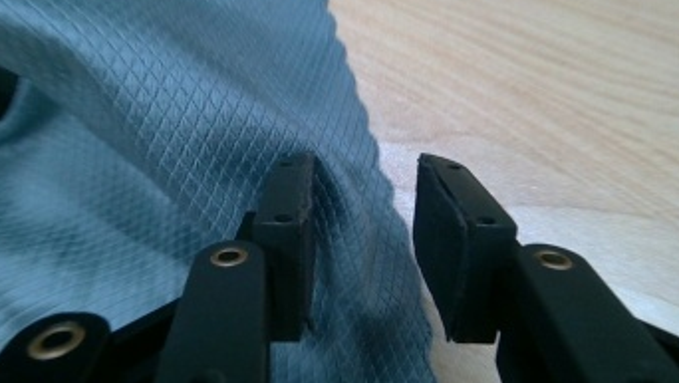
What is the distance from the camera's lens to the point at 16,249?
0.340 ft

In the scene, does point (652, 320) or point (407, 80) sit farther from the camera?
point (407, 80)

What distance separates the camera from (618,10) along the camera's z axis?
0.502 ft

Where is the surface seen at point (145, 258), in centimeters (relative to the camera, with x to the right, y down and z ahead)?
(-4.6, 1.6, 10.2)

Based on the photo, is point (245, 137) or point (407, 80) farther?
point (407, 80)

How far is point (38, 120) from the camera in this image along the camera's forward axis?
0.14 m

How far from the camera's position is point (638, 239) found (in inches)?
4.79

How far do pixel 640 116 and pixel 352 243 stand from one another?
0.350 ft

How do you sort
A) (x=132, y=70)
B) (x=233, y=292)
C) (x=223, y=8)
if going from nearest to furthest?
(x=233, y=292) < (x=132, y=70) < (x=223, y=8)

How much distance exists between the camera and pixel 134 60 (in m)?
0.09

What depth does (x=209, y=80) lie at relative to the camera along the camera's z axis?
0.10 metres

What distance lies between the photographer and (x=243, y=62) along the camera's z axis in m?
0.12

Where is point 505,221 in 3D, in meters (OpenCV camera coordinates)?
(0.028, 0.005, 0.073)

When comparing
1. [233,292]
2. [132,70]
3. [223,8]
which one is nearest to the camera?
[233,292]

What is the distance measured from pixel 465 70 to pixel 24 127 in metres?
0.14

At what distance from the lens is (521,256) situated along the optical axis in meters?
0.07

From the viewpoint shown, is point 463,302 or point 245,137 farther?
point 245,137

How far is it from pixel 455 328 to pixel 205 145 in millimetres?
65

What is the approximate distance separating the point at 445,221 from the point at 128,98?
7.3cm

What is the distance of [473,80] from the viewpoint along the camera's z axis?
0.468ft

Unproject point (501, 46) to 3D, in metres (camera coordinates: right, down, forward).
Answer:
(0.056, -0.050, 0.148)

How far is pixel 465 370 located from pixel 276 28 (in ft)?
0.39

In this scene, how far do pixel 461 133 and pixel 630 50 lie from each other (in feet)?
0.23
